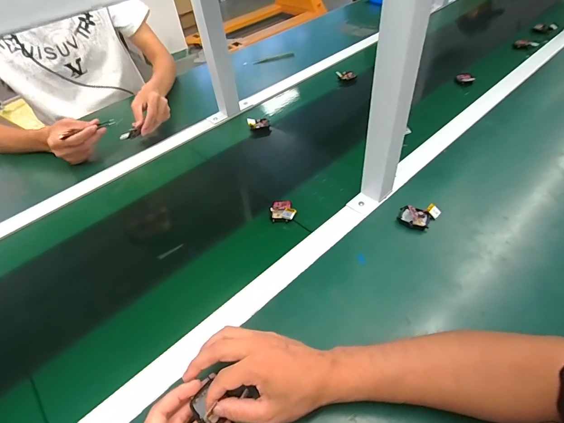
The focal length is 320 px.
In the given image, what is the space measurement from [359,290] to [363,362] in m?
0.128

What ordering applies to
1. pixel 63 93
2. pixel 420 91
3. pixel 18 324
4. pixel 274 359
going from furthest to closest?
pixel 420 91 → pixel 18 324 → pixel 63 93 → pixel 274 359

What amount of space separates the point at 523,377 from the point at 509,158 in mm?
426

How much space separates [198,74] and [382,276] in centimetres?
85.6

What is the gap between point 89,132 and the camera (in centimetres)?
66.4

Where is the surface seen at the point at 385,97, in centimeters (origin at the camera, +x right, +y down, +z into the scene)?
(13.5, -14.9, 42.3)

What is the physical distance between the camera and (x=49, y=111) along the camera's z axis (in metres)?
0.855

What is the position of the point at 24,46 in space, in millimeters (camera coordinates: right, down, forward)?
(-595, -381, 751)

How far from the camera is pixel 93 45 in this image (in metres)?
0.832

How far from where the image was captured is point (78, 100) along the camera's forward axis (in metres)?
0.877

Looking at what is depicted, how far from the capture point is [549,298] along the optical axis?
42.4 centimetres

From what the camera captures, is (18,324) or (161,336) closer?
(161,336)

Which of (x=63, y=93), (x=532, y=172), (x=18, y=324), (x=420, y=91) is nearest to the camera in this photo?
(x=532, y=172)

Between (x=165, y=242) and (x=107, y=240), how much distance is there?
0.181 meters

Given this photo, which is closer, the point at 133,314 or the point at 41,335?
the point at 133,314

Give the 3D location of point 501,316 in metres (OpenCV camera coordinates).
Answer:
(0.273, 0.130, 0.404)

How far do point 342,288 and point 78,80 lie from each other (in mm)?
860

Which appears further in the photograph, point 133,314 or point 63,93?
point 63,93

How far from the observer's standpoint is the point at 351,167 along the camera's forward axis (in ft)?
2.061

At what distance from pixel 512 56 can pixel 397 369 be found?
103.2 centimetres

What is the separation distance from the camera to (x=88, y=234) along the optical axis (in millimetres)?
1068

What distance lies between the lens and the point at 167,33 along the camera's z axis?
7.268 ft

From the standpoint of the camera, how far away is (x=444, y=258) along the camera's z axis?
0.473m
